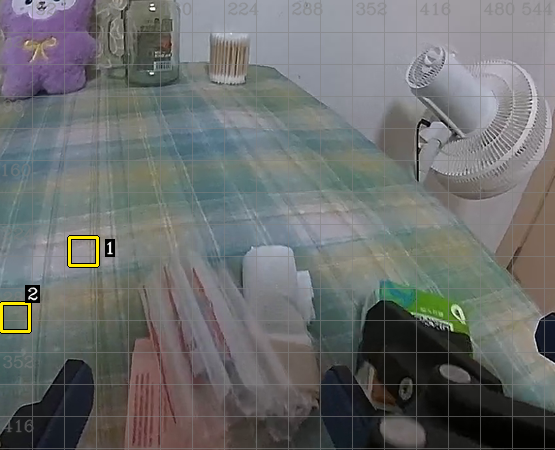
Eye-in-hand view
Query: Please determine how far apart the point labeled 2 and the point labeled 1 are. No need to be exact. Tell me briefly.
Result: About 60 mm apart.
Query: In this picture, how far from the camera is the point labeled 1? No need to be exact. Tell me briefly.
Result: Roughly 215 mm.
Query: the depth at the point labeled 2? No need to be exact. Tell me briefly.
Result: It's 167 mm away.
